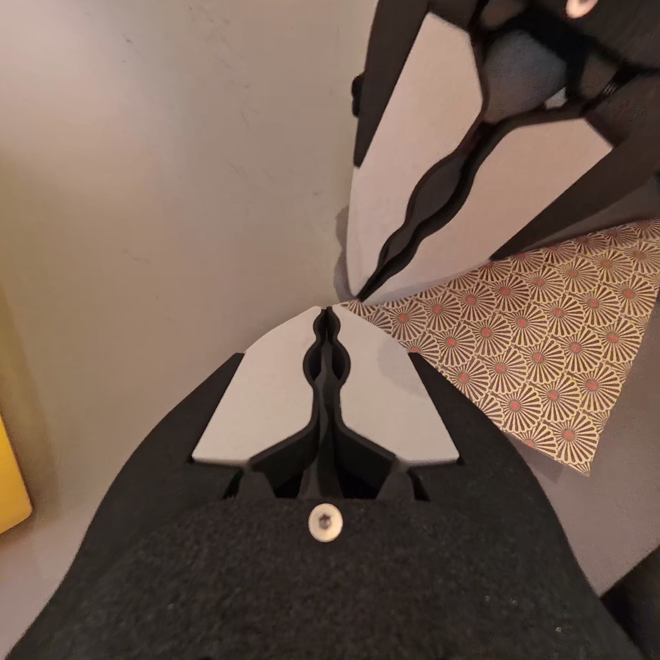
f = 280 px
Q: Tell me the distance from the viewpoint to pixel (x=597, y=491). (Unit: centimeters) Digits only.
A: 13.5
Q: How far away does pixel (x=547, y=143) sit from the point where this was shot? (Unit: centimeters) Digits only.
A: 7.9
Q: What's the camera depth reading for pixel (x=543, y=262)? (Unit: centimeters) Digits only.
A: 15.1
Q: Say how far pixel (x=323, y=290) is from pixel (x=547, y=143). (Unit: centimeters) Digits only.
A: 10.1
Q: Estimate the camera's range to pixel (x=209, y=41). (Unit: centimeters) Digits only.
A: 17.5
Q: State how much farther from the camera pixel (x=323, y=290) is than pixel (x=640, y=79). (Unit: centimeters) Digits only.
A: 8.1
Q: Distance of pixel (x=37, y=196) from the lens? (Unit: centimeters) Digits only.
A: 15.2
